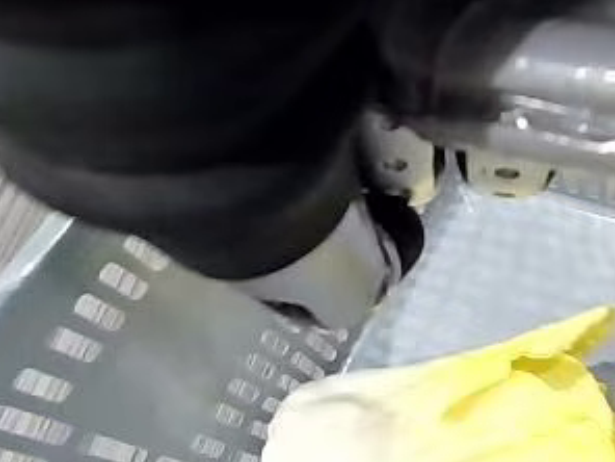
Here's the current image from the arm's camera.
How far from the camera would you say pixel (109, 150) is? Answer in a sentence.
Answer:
I'd estimate 2.5 in.
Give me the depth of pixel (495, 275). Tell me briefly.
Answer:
Roughly 14.5 in from the viewpoint.
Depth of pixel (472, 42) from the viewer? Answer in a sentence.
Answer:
I'd estimate 2.6 in.
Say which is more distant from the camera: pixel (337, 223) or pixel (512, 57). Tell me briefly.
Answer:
pixel (337, 223)
